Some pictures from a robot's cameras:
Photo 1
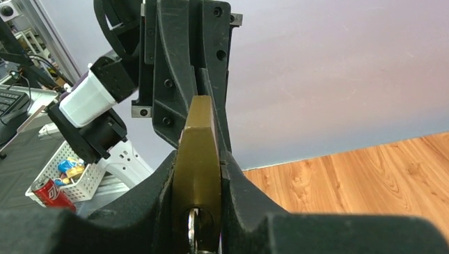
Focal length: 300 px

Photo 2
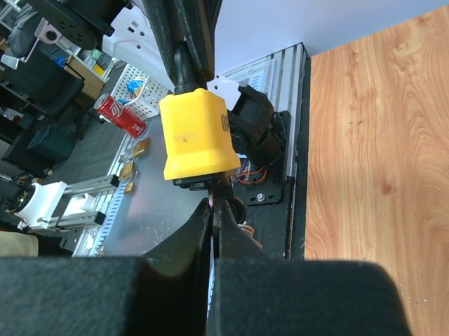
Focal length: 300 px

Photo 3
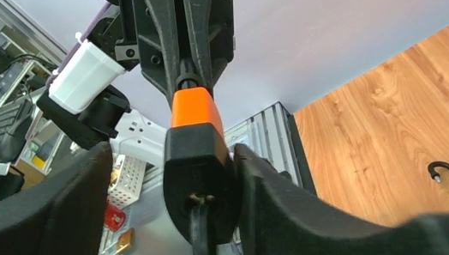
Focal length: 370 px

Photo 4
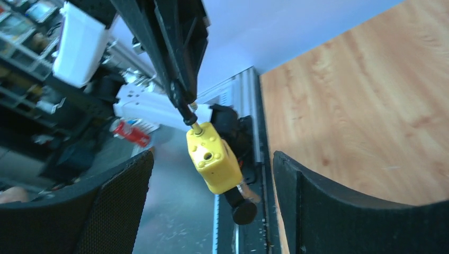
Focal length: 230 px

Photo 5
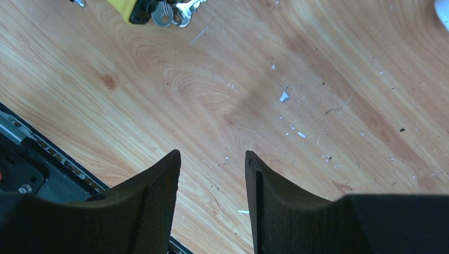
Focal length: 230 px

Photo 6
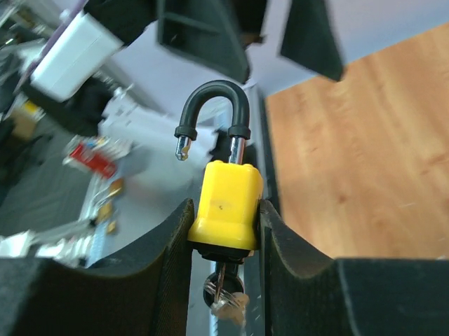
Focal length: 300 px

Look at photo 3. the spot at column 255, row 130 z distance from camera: 863mm.
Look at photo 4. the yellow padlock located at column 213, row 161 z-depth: 159mm.
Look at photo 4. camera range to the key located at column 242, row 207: 181mm.
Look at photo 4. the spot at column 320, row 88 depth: 550mm.
